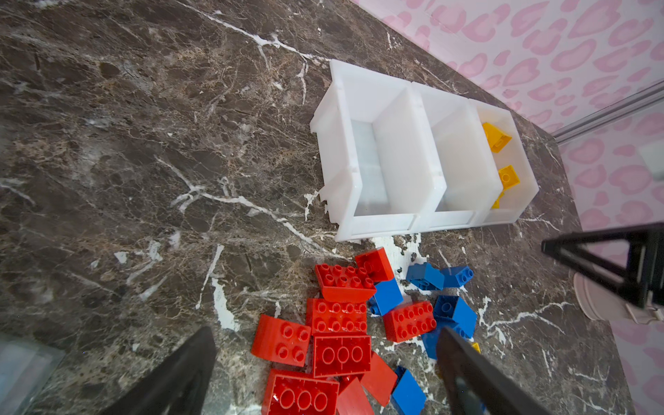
Along the gripper's pointing direction, the blue brick at (457, 275) lies ahead of the fingertips by 170 mm.
Along the gripper's pointing direction, the blue lego at (388, 297) lies ahead of the fingertips by 138 mm.
With the gripper as reference, the blue brick at (457, 275) sits to the right.
The lateral move that lines the hand up with the blue lego at (388, 297) is 76 mm right.
